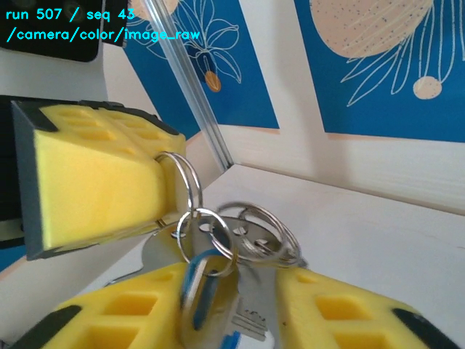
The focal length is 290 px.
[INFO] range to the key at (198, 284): 7.7 centimetres
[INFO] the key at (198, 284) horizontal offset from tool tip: Left by 1.0 centimetres
